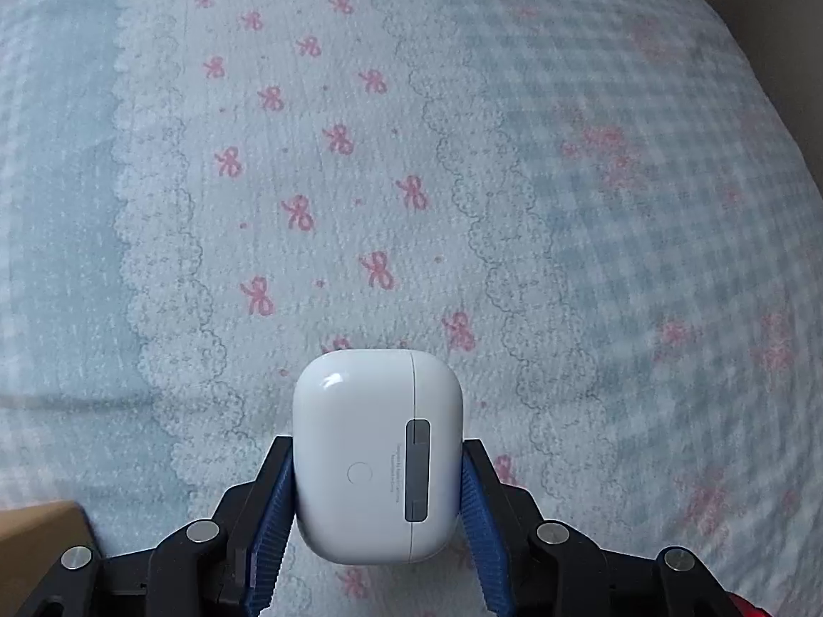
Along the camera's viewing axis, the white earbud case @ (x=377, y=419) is 0.098 m out.
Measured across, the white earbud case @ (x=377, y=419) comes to 0.040 m.
